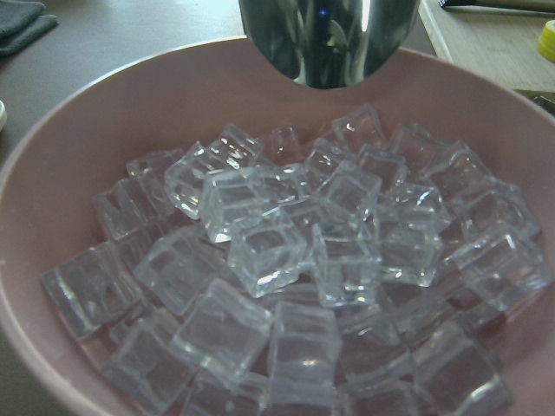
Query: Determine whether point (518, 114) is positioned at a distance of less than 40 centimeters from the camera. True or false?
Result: True
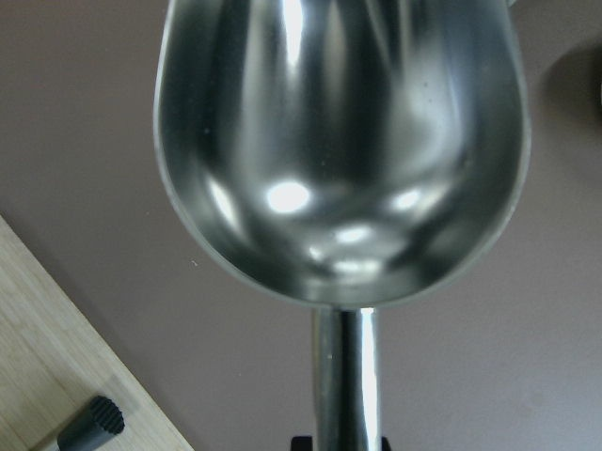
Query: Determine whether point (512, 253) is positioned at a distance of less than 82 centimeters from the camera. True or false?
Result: True
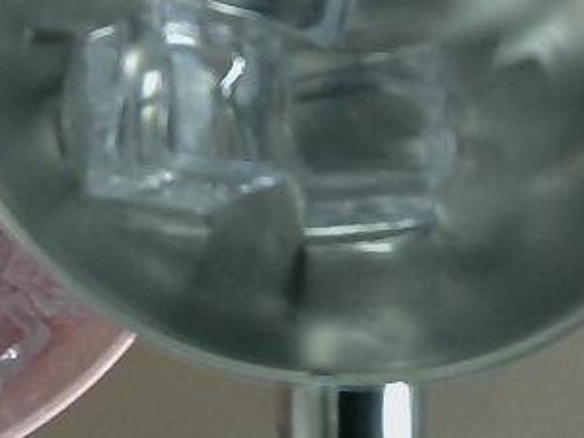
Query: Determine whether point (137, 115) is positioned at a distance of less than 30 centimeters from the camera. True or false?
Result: True
